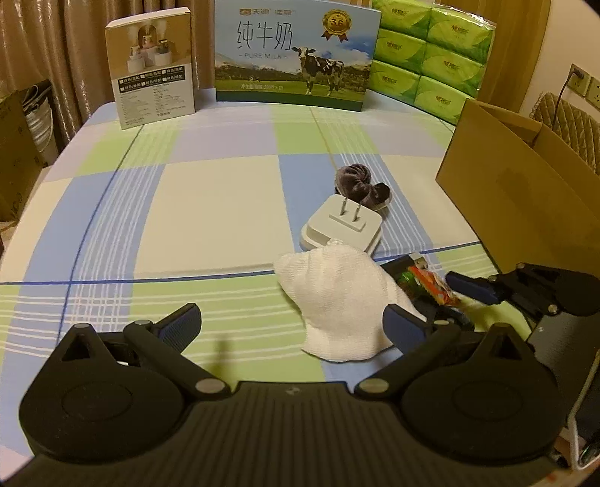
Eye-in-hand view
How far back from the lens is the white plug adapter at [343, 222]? Approximately 0.232 m.
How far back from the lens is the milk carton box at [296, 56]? Approximately 0.392 m.
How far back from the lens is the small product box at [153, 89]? Approximately 0.350 m.
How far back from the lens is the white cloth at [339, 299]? Approximately 0.171 m.
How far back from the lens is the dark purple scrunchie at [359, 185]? Approximately 0.257 m.
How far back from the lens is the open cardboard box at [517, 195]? Approximately 0.210 m.
